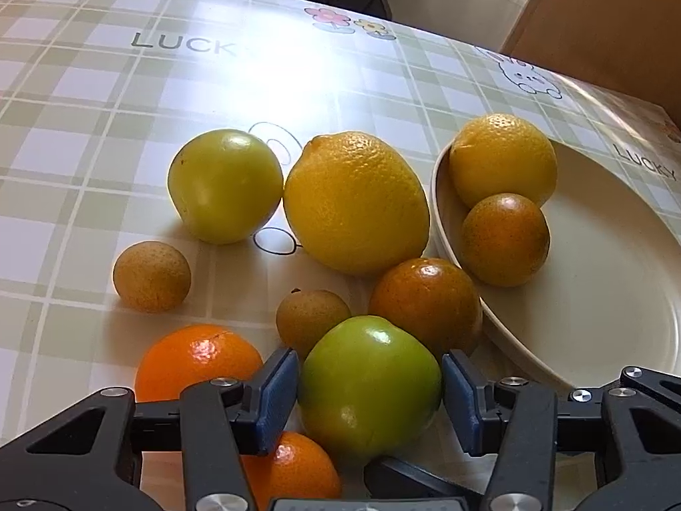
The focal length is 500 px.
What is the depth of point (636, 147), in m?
0.446
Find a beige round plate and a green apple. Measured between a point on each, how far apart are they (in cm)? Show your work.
Beige round plate: pixel (617, 295), depth: about 26.9 cm
Green apple: pixel (369, 391), depth: about 13.1 cm
Offset in the image plane: about 14.8 cm
Depth offset = 26.9 - 13.1 = 13.8 cm
Straight-line distance = sqrt(offset in the image plane^2 + depth offset^2) = sqrt(14.8^2 + 13.8^2) = 20.2 cm
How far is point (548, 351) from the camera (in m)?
0.222
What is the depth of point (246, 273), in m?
0.203
